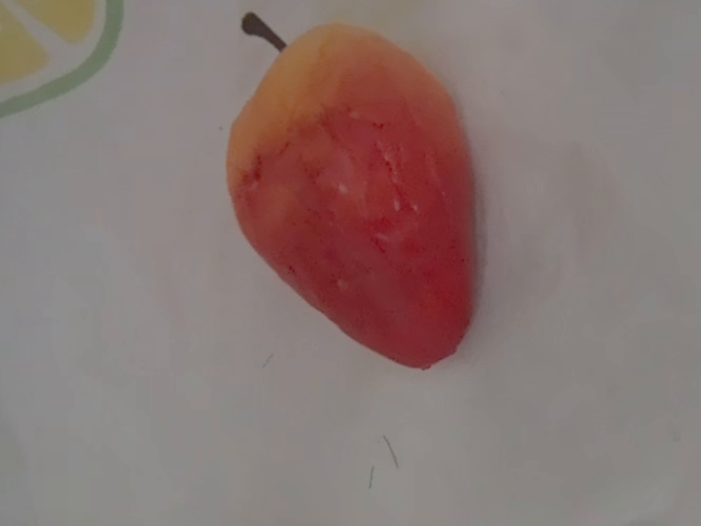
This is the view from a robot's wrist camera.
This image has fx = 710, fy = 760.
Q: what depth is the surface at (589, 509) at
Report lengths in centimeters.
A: 14.2
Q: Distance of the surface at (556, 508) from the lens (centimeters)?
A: 14.8
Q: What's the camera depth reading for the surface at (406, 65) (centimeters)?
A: 16.5
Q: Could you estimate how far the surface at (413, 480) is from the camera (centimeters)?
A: 18.4
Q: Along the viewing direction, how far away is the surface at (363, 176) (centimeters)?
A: 15.5
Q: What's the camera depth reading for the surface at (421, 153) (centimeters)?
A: 15.8
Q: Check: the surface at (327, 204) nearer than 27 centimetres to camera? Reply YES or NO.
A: YES.
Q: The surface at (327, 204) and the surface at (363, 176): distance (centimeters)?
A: 1.0
